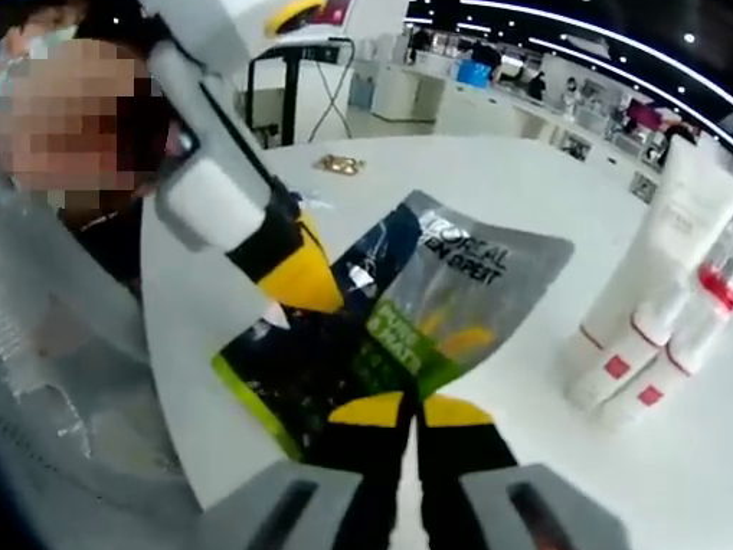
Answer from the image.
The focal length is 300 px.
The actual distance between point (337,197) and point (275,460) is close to 27.8 cm.
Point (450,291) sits 13.2 cm from the camera.
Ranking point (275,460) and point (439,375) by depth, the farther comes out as point (275,460).
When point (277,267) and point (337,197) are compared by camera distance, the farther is point (337,197).
